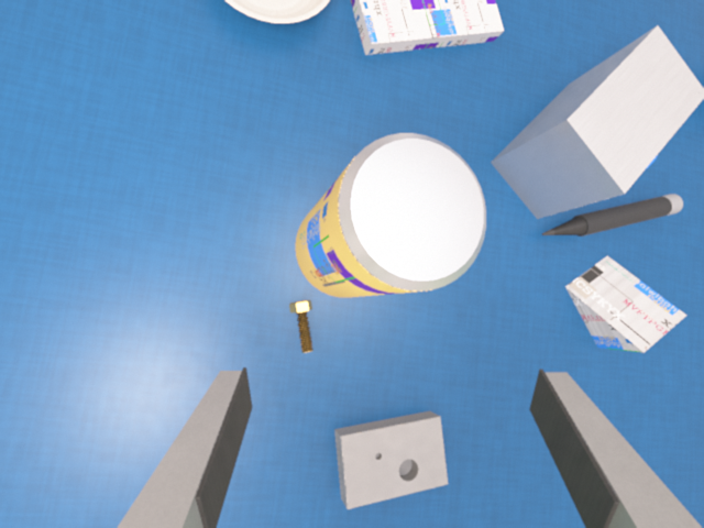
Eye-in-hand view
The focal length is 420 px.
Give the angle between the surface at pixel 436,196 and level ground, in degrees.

0

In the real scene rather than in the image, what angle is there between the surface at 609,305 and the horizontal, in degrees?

35

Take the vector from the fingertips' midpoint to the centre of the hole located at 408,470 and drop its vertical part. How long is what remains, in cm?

10

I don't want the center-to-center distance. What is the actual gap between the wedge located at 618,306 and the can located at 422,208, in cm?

15

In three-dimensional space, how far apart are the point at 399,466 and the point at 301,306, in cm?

12

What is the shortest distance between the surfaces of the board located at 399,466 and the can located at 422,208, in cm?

8

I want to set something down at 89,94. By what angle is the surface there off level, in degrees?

0

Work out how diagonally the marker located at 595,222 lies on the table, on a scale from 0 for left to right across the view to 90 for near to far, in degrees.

14

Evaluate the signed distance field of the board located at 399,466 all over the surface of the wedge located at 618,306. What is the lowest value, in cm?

15

